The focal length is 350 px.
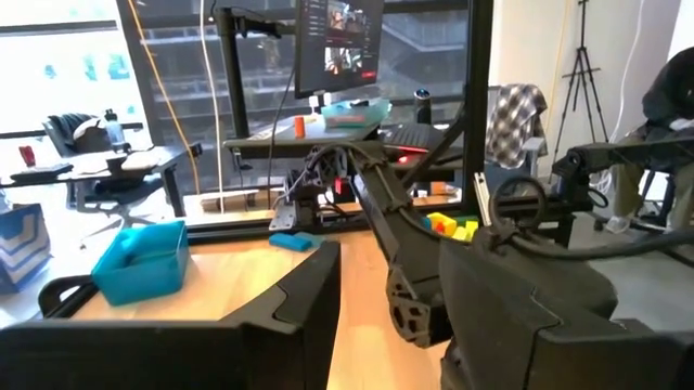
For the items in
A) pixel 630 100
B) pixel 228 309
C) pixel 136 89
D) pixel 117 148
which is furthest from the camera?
pixel 136 89

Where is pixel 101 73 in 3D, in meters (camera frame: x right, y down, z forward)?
(-2.229, -1.126, 3.109)

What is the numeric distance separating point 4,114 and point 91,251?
151.2cm

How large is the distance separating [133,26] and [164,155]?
5.325 feet

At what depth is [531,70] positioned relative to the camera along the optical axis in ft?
9.755

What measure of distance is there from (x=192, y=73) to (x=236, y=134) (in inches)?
93.34

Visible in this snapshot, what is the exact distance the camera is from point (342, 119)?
1219 mm

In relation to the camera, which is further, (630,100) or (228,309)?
(630,100)

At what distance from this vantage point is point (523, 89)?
8.066 feet

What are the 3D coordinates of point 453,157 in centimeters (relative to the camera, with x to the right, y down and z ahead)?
(28.9, -11.5, 98.1)

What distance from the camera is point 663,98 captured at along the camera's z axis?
79.76 inches

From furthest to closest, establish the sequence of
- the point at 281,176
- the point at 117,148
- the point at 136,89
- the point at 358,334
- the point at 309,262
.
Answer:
1. the point at 136,89
2. the point at 117,148
3. the point at 281,176
4. the point at 358,334
5. the point at 309,262

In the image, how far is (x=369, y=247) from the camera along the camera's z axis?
0.690 meters

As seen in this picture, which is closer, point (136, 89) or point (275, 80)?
point (275, 80)

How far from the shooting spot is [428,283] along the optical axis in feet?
0.948

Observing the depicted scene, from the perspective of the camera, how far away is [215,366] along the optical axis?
1.41 inches

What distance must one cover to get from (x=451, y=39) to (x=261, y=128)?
97.57 inches

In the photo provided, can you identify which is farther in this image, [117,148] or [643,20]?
[643,20]

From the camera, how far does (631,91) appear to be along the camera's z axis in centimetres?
286.4

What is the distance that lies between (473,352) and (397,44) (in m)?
3.316

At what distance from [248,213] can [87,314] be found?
1.375 ft

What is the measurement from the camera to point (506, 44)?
289.1 centimetres

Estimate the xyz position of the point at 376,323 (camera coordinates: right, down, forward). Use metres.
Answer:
(0.036, 0.171, 0.481)
